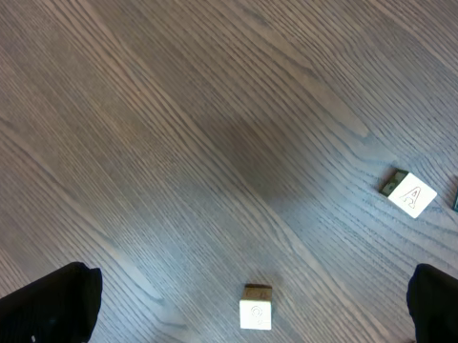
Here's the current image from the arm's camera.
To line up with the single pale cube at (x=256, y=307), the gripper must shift right.
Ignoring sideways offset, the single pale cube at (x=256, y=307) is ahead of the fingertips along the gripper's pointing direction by 14.3 centimeters.
